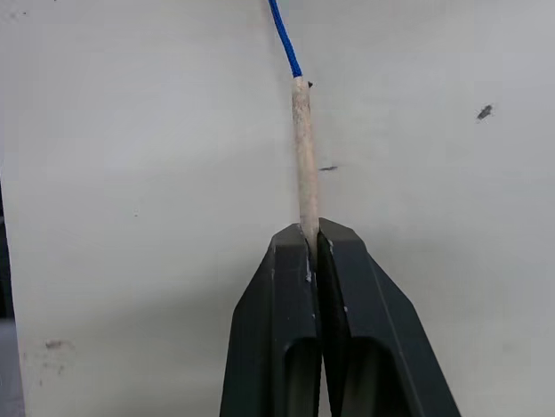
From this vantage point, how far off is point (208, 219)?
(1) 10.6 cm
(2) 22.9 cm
(1)
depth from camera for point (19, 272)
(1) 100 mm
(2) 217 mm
(1)
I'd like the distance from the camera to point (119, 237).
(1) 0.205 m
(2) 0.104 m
(2)
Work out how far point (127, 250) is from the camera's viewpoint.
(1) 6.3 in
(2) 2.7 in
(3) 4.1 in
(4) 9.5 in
(3)
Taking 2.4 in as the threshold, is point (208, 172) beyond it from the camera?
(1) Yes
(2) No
(1)
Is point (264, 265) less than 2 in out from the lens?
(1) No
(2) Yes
(1)
